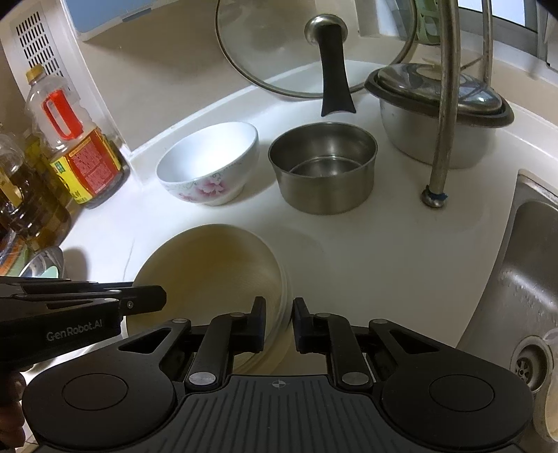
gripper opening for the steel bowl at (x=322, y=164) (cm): 9.4
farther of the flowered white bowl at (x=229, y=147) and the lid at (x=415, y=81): flowered white bowl
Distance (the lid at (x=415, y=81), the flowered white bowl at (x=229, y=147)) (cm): 24.2
